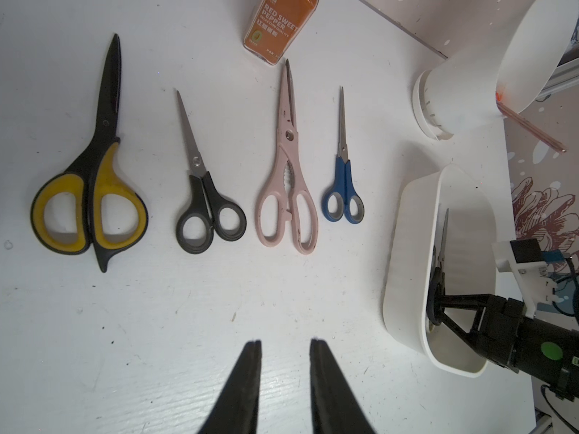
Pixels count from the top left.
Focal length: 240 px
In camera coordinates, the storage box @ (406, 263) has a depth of 315 mm.
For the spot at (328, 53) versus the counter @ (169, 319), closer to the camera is the counter @ (169, 319).
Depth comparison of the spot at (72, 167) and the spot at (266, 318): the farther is the spot at (266, 318).
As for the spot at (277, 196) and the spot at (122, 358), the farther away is the spot at (277, 196).
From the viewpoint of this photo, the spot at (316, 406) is 77 mm away.
